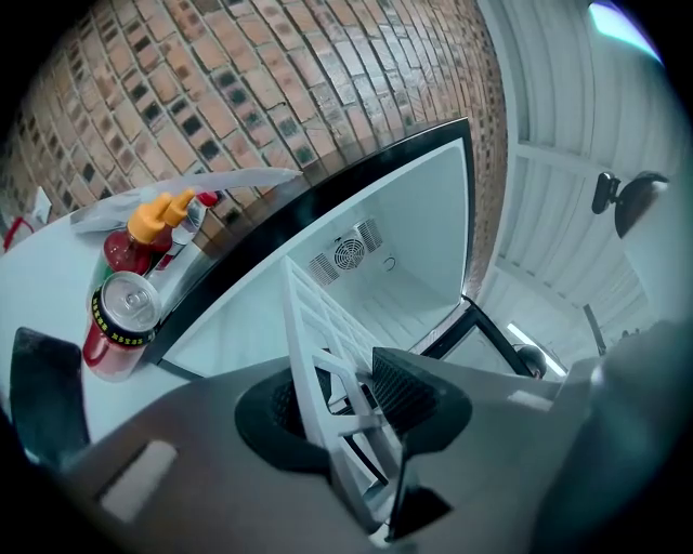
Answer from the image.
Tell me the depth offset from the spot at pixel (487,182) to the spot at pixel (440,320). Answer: Roughly -39.8 cm.
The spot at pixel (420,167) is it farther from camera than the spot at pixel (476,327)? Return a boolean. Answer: false
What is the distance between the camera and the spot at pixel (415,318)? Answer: About 40.3 cm from the camera.
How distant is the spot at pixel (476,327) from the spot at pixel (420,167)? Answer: Straight line: 37.7 cm.
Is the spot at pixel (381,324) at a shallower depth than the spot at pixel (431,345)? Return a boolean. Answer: false
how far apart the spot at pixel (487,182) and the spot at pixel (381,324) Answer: About 112.0 cm, straight-line.
